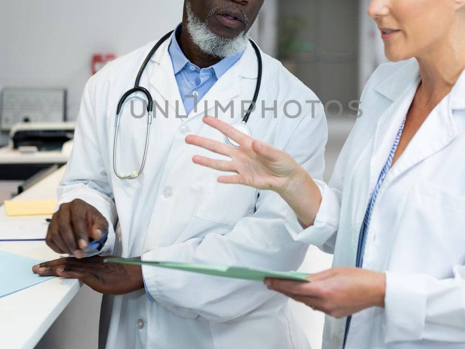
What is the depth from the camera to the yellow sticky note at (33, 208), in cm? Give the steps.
Edges: (4, 208), (55, 207)
Real span across the view: about 15.3 cm
Span in the image = sqrt((55 - 4)^2 + (208 - 207)^2) = 51 px
Focal length: about 670 px
Depth = focal length * real span / span in the image = 670 * 15.3 / 51 = 201.0 cm
